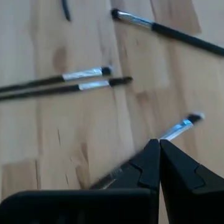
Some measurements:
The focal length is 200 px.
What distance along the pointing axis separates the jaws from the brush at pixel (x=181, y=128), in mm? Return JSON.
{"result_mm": 68}

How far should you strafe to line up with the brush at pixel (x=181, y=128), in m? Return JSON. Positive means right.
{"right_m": 0.024}

